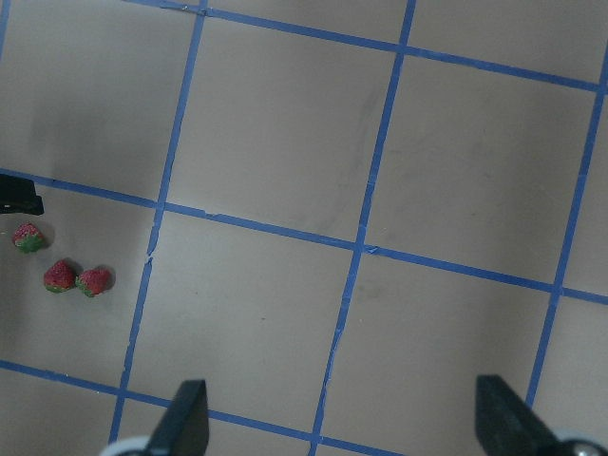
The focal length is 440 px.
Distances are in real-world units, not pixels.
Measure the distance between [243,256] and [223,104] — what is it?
0.606ft

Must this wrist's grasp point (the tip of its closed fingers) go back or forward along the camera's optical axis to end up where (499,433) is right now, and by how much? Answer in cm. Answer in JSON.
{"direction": "back", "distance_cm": 3.3}

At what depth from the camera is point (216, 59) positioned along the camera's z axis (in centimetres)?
53.0

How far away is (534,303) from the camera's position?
0.519m

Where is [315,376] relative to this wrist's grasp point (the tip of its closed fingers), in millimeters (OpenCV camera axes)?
(1, 119, 370)

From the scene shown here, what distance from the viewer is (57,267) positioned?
52.4cm

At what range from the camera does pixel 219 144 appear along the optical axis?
20.93 inches

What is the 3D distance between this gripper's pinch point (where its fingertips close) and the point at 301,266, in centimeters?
37.0

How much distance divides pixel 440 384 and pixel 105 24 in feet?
1.947

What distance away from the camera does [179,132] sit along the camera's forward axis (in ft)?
1.751

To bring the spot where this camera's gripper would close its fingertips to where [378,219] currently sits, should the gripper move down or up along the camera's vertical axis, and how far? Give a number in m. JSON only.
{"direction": "up", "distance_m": 0.069}

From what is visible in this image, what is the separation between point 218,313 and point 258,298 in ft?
0.173

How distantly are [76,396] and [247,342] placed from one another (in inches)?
8.81

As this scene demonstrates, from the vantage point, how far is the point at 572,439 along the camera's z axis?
1.705ft

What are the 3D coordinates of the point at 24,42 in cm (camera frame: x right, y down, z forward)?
(-34.6, -23.1, 54.0)

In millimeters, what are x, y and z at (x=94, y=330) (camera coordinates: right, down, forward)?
(-259, 124, 541)

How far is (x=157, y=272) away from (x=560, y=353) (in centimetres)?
49.1

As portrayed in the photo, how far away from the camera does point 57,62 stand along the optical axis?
21.20 inches

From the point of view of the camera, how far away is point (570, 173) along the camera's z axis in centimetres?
51.5

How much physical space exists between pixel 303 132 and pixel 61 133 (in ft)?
0.975

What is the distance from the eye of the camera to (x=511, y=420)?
0.391 ft

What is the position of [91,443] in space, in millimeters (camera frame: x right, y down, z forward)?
(-264, 264, 543)
